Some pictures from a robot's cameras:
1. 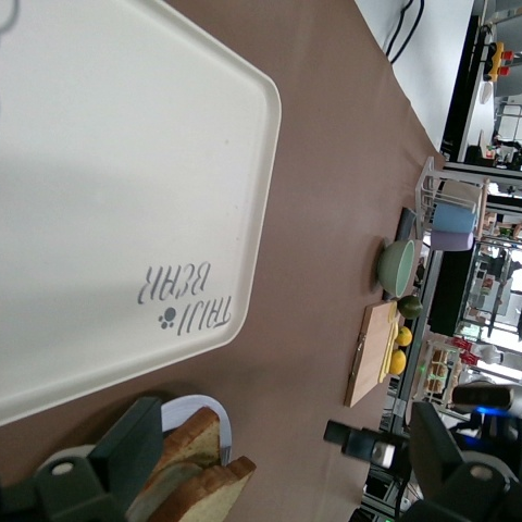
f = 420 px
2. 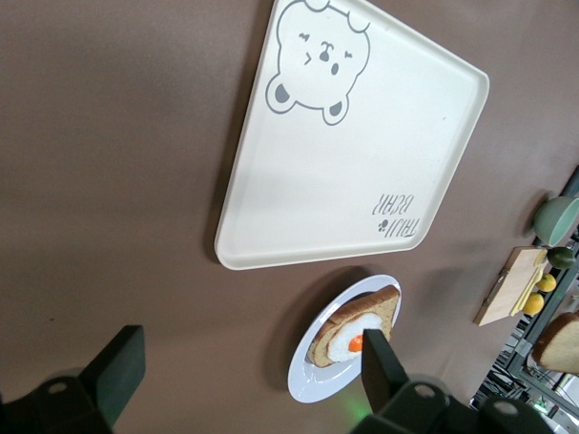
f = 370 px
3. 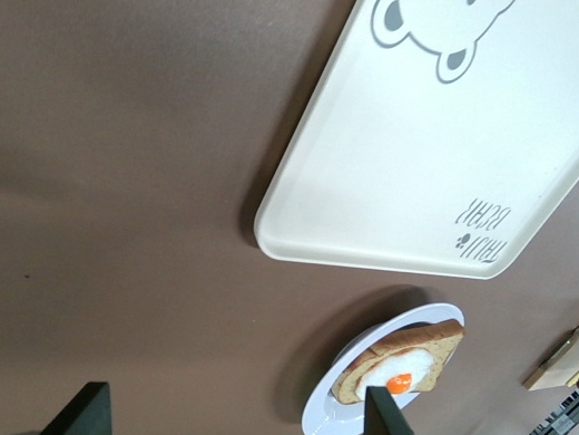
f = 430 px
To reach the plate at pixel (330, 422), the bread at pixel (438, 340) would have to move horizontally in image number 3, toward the left.
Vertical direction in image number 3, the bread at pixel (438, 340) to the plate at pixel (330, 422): down.
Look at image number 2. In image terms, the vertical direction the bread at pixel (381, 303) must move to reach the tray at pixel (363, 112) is up.
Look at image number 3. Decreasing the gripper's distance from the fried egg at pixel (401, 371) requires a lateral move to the right.
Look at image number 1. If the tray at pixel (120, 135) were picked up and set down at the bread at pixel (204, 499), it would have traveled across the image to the right.
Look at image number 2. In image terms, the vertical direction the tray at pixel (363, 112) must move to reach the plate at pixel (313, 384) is down.
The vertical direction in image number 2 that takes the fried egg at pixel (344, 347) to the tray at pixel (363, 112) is up.
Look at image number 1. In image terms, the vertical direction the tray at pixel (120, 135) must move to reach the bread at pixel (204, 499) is down.
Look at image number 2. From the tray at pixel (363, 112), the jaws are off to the left as seen in the photo.
